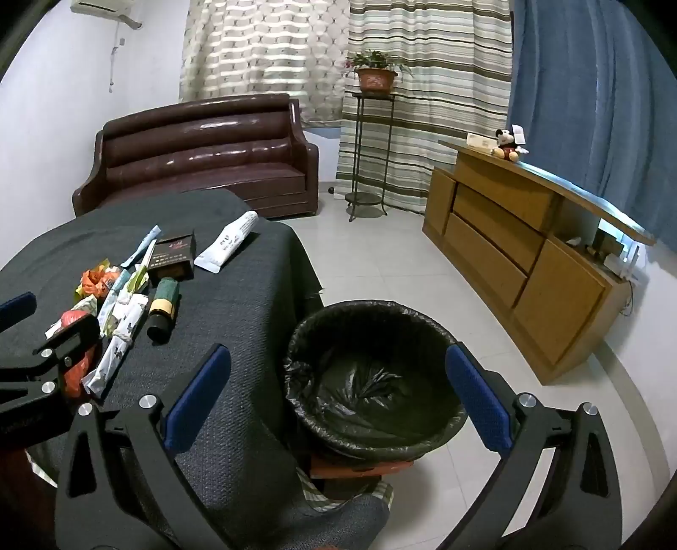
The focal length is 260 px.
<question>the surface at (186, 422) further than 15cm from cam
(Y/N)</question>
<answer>N.</answer>
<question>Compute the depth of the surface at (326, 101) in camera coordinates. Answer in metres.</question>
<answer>Depth: 1.863m.</answer>
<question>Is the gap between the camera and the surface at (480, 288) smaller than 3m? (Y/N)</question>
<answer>Y.</answer>
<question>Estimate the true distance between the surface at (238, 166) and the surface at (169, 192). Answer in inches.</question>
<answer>It's about 24.8in.</answer>
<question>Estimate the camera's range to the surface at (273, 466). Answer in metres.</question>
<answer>0.154m.</answer>
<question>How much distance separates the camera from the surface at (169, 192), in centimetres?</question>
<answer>The depth is 136.6cm.</answer>
